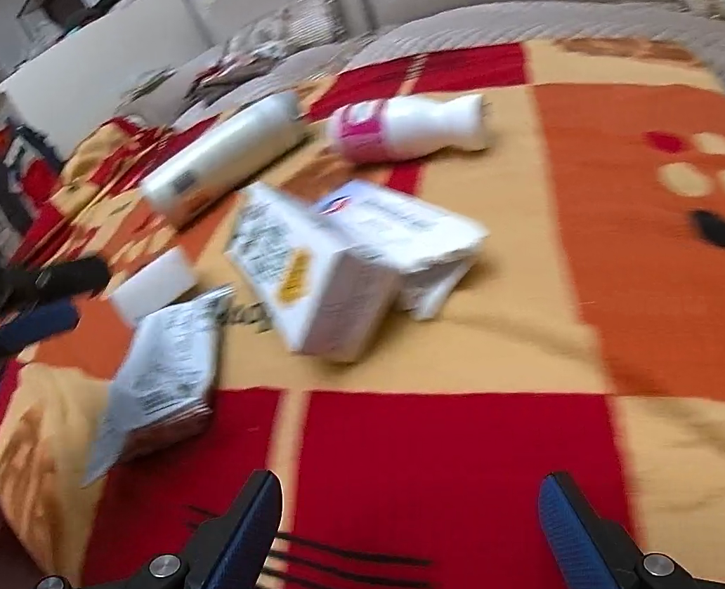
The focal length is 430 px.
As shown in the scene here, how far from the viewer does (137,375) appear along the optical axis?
0.646 feet

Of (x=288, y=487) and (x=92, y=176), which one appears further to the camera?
(x=92, y=176)

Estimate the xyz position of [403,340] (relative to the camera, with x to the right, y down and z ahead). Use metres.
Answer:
(0.018, 0.020, 0.193)

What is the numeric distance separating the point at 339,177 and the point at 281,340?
0.525ft

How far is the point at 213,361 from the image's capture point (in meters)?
0.223

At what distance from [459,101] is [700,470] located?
0.252 m

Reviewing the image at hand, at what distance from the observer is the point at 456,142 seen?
27.9cm

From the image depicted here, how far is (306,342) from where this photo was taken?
17.5 cm

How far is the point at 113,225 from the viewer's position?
54.8 centimetres

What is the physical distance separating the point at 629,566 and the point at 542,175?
231 mm

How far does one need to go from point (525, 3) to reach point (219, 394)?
1474mm

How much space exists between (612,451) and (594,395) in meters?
0.023

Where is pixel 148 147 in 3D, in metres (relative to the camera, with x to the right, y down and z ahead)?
(-0.436, -0.313, 0.777)

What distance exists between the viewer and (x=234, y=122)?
38.5 centimetres

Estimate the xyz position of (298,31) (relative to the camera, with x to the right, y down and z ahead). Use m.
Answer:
(-0.284, -1.095, 1.539)

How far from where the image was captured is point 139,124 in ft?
2.772

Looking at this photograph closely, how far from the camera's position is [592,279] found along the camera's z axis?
0.176m

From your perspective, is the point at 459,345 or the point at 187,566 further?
the point at 459,345

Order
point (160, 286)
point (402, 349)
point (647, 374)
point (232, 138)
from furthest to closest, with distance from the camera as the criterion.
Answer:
point (232, 138)
point (160, 286)
point (402, 349)
point (647, 374)

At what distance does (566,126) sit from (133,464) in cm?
35.9

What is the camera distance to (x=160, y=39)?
5.825ft

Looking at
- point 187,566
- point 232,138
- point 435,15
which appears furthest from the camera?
point 435,15

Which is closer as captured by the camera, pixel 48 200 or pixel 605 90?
pixel 605 90
